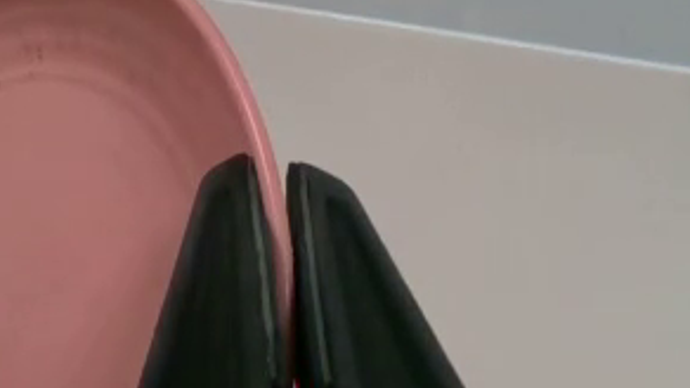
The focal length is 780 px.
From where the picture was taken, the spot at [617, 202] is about 56.6 cm away.
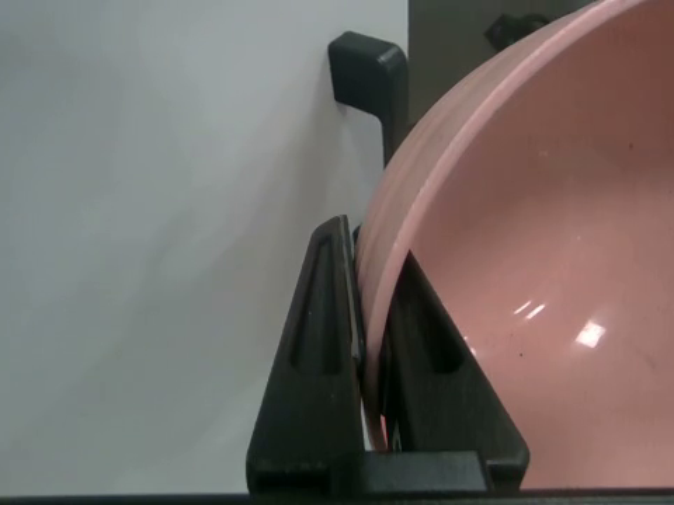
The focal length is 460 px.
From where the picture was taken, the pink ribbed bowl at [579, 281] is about 15.2 cm away.
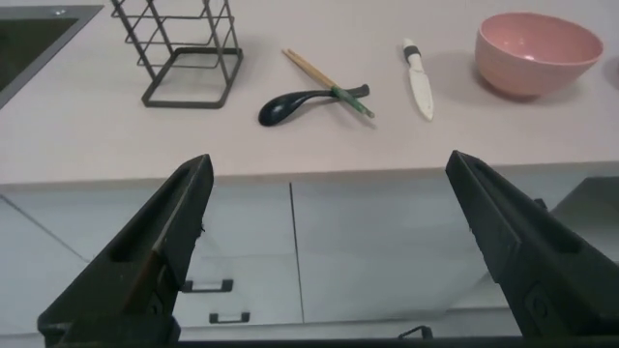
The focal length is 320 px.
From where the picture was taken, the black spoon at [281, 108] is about 38.4 cm away.
